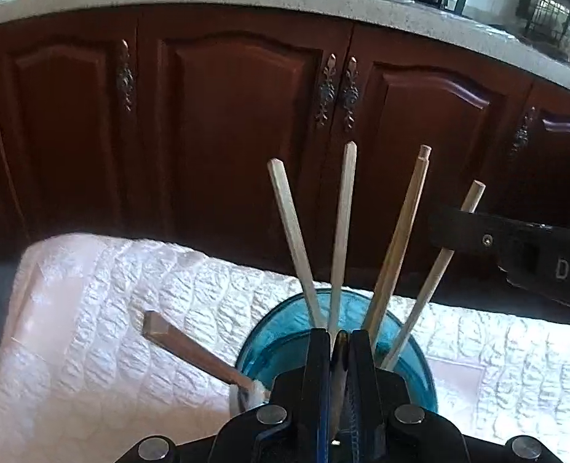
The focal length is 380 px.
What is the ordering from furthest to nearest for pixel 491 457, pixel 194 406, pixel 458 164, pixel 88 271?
pixel 458 164 > pixel 88 271 > pixel 194 406 > pixel 491 457

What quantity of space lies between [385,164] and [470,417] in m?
0.585

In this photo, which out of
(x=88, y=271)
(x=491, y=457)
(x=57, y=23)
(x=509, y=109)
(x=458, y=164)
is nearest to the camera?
(x=491, y=457)

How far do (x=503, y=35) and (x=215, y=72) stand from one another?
0.594 m

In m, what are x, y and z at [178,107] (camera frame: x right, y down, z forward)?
(-0.215, -0.246, 0.707)

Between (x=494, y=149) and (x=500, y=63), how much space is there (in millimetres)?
206

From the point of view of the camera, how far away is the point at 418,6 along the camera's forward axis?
59.5 cm

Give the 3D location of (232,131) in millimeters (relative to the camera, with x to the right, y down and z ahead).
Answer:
(-109, -200, 744)

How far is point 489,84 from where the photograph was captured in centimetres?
64.5

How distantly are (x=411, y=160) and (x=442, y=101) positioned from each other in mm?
148

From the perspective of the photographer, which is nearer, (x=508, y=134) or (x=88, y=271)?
(x=88, y=271)

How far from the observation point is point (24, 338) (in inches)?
11.30

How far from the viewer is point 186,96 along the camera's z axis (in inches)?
27.26

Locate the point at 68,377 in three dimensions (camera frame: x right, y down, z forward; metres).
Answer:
(-0.198, 0.124, 0.281)

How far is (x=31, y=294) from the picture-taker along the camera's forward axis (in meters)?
0.316

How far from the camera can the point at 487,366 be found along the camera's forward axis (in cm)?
31.2

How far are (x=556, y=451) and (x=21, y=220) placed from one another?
121.3cm

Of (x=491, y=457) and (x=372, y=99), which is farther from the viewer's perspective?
(x=372, y=99)

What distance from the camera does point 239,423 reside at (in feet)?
0.246

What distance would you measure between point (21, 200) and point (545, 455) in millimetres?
1106

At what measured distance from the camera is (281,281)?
1.137 feet

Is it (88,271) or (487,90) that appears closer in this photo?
(88,271)

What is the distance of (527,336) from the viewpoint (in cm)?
32.1
